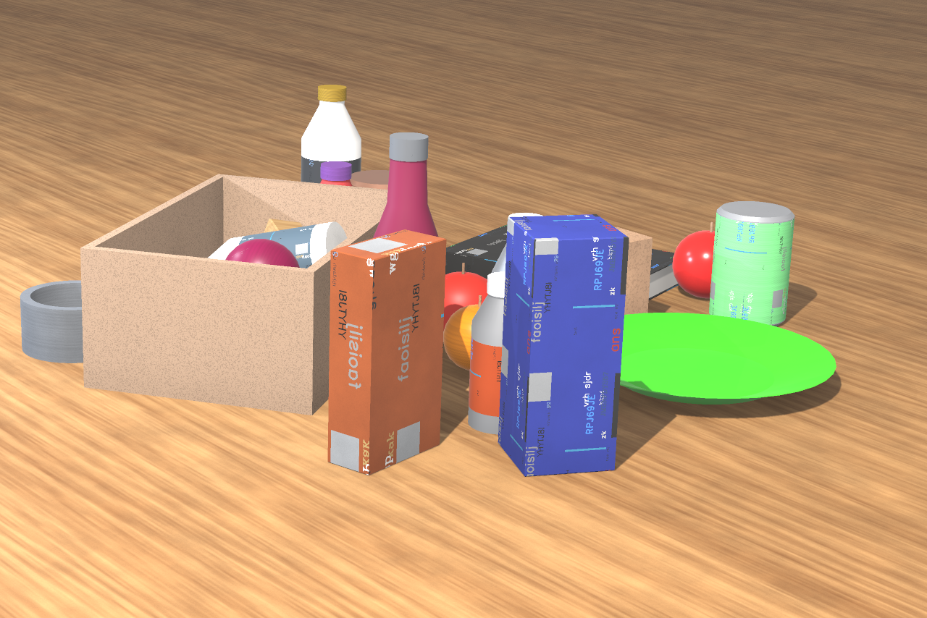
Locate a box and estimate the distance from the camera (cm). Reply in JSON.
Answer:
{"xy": [562, 343], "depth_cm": 133.5}

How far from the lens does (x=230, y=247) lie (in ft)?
5.32

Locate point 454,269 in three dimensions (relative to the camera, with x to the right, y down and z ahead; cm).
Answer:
(-0.9, -4.0, 186.8)

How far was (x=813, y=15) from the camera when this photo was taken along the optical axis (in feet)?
13.26

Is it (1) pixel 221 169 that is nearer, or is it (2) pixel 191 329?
(2) pixel 191 329

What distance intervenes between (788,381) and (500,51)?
190.1 cm

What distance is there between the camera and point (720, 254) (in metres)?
1.74

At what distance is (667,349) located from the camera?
5.439 ft

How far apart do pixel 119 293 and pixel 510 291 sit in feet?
1.10

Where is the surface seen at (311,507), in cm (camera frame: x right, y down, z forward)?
(-10.8, 14.1, 128.9)

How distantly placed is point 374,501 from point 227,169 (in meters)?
1.10

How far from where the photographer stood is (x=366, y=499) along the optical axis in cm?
130.6

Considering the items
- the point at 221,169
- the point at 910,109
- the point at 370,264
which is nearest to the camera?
the point at 370,264

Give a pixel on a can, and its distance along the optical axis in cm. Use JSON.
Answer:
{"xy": [752, 261], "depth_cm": 171.8}

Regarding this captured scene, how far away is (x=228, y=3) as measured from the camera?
389.6cm

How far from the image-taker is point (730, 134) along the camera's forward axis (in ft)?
8.77

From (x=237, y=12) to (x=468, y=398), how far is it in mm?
2444

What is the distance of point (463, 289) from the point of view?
5.332 ft
